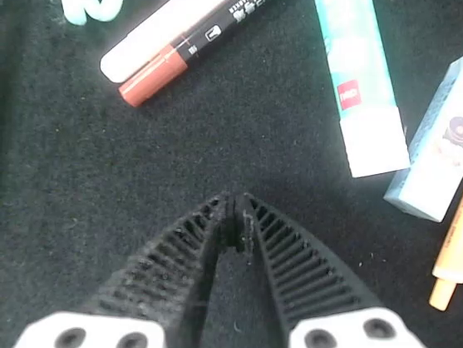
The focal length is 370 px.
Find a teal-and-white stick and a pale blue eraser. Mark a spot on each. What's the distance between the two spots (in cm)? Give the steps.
Teal-and-white stick: at (357, 68), depth ≈ 12.2 cm
Pale blue eraser: at (449, 137), depth ≈ 12.4 cm
Offset across the image ≈ 3.8 cm
Depth offset = 12.4 - 12.2 = 0.2 cm
Distance = sqrt(offset across the image^2 + depth offset^2) = sqrt(3.8^2 + 0.2^2) = 3.8 cm
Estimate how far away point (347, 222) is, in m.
0.139
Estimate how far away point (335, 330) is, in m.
0.075
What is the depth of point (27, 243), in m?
0.139
